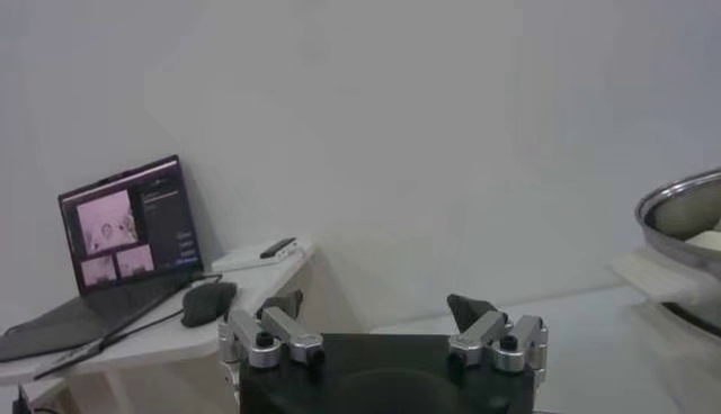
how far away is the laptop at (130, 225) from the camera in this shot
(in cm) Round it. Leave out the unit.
82

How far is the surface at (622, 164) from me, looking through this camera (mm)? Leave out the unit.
605

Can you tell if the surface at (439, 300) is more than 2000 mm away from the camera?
nope

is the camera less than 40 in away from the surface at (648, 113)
yep

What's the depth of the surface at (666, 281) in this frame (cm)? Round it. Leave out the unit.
30

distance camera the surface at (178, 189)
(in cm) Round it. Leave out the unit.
78

